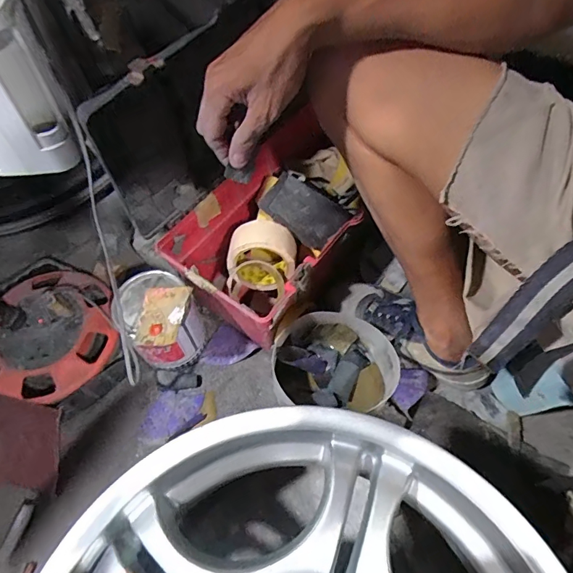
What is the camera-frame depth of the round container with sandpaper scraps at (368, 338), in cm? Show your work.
Opposite edges: (271, 361), (400, 361)
Real span across the view ≈ 18.3 cm
Span in the image = 400 - 271 = 129 px
Focal length ≈ 420 px
Distance from the camera = focal length · real span / span in the image = 420 · 18.3 / 129 = 59.6 cm
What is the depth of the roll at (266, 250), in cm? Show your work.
Opposite edges: (261, 218), (261, 291)
Real span across the view ≈ 10.7 cm
Span in the image = 291 - 218 = 73 px
Distance from the camera = focal length · real span / span in the image = 420 · 10.7 / 73 = 61.6 cm
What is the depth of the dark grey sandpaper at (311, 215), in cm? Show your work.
Opposite edges: (273, 185), (334, 234)
Real span across the view ≈ 12.1 cm
Span in the image = √((334 - 273)² + (234 - 185)²) = 78 px
Distance from the camera = focal length · real span / span in the image = 420 · 12.1 / 78 = 65.2 cm
